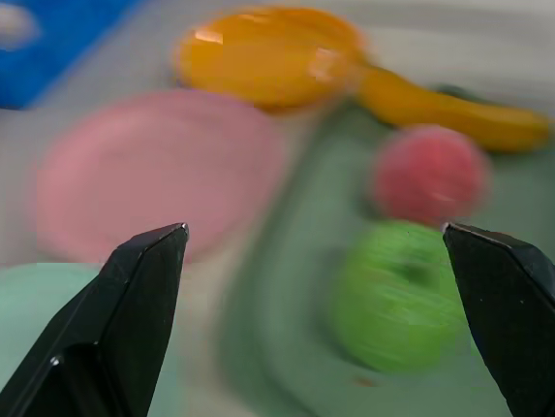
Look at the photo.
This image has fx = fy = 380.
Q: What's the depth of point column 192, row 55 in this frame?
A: 0.423 m.
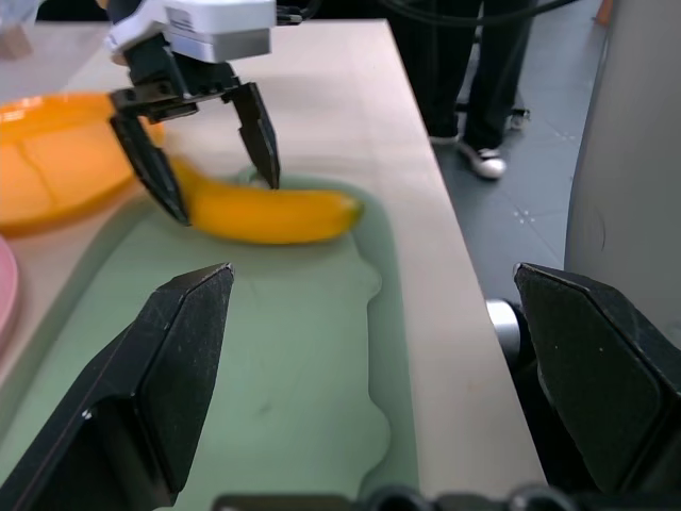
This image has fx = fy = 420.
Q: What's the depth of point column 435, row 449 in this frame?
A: 0.191 m.
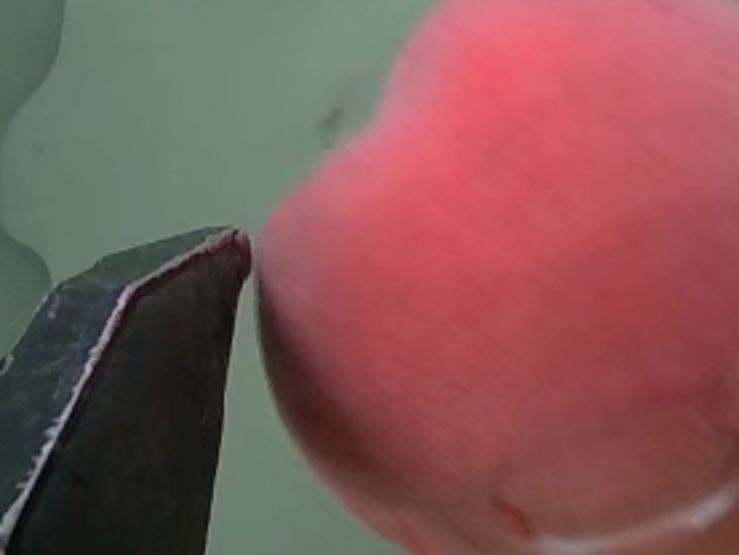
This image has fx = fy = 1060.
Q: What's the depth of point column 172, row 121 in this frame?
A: 0.172 m.
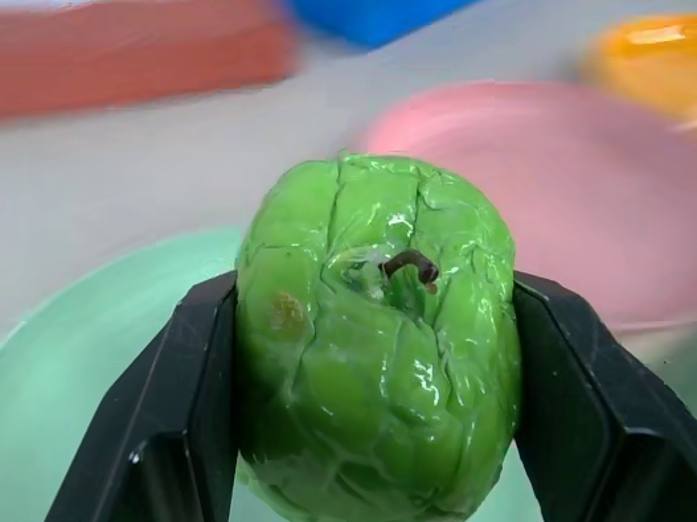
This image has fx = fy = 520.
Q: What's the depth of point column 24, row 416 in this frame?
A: 0.185 m.
